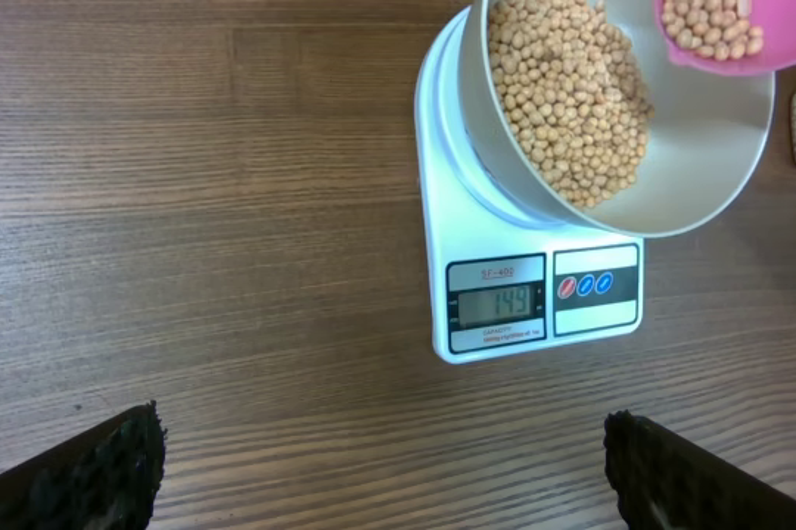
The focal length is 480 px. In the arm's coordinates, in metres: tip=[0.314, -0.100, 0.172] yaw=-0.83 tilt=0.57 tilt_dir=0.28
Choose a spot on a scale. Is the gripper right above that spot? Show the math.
Scale: at (529, 318)
Where the gripper would land: (305, 339)
Offset right in the picture ≈ 0.135 m
Offset up in the picture ≈ 0.012 m
Picture right, in the arm's axes = (cos(yaw), sin(yaw)) = (cos(-0.83), sin(-0.83)) = (0.675, -0.738)
Picture up, in the arm's axes = (-sin(yaw), cos(yaw)) = (0.738, 0.675)
Move = offset right × picture right + offset up × picture up = 0.135 × (0.675, -0.738) + 0.012 × (0.738, 0.675) = (0.100, -0.092) m
New position = tip + move = (0.314, -0.100) + (0.100, -0.092) = (0.414, -0.192) m
Length of the move = √(0.100² + (-0.092)²) = 0.136 m
Lined up (within 0.02 m)? 0.136 ≥ 0.02, so no
